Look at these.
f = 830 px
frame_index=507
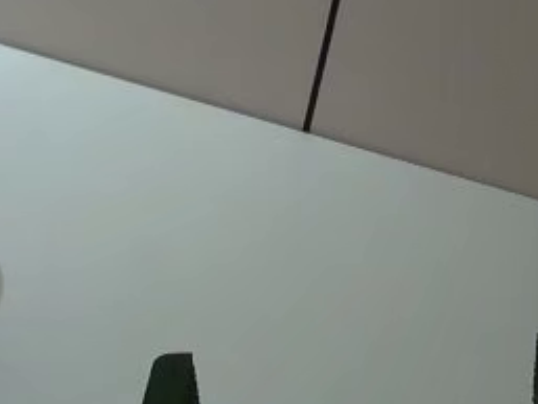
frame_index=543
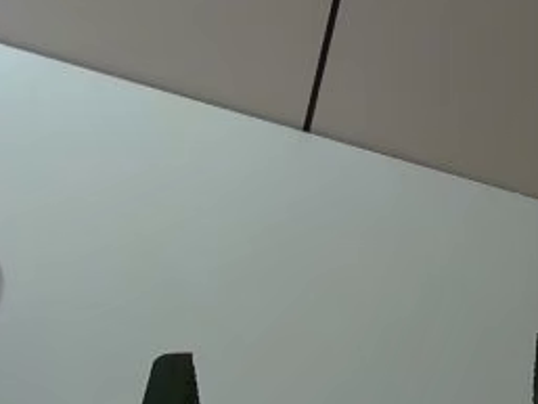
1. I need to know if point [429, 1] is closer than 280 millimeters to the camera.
no
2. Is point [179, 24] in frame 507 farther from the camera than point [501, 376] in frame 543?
yes
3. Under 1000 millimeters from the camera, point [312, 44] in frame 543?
yes
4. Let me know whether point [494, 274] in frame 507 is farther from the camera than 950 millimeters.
no
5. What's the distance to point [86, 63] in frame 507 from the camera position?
532 millimeters
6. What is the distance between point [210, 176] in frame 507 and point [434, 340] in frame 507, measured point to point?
155 millimeters
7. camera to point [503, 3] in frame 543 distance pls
430 millimeters
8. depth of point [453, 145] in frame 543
491 millimeters
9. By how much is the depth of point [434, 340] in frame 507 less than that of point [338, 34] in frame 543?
73 millimeters
